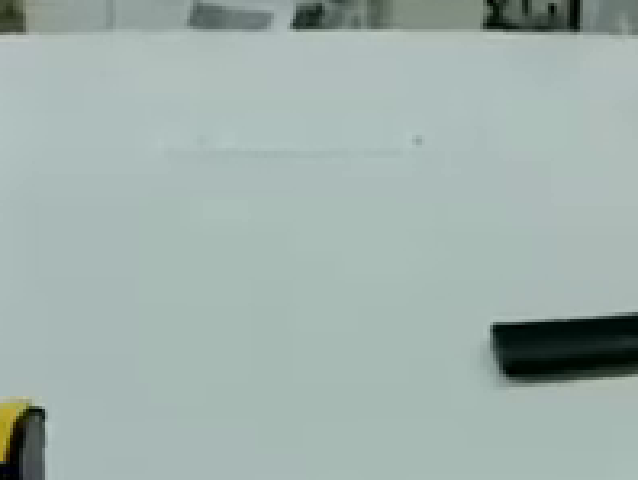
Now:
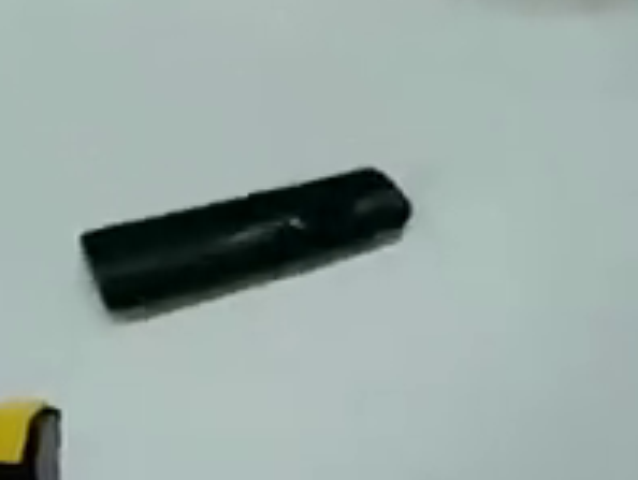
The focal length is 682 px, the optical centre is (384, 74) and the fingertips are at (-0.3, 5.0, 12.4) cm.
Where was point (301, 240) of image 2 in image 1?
out of view
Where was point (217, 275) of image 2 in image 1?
[599, 363]
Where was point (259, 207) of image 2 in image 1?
out of view
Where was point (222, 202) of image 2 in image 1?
[608, 317]
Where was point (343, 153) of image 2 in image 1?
out of view
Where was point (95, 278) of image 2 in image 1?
[498, 356]
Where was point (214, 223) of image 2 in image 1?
[600, 330]
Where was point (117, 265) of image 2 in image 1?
[518, 350]
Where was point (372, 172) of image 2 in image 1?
out of view
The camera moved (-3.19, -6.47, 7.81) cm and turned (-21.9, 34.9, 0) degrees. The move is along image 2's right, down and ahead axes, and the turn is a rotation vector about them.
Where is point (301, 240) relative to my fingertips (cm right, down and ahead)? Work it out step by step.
Same point in image 1: out of view, so can't triangulate
Depth by eye ~ 28.5 cm
Right of the camera ~ -3.6 cm
Down from the camera ~ 7.1 cm
Offset = (right, down, depth) - fingertips = (-3.6, 7.1, 28.5) - (-0.3, 5.0, 12.4) = (-3.3, 2.1, 16.1) cm
Between the fingers? no
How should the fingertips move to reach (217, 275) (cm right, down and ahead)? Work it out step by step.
Same point in image 1: (599, 363)
Lens distortion: too large to triangulate
Depth by eye ~ 26.0 cm
Right of the camera ~ -6.7 cm
Down from the camera ~ 8.0 cm
Offset = (right, down, depth) - fingertips = (-6.7, 8.0, 26.0) - (-0.3, 5.0, 12.4) = (-6.4, 3.0, 13.6) cm
Between the fingers? no
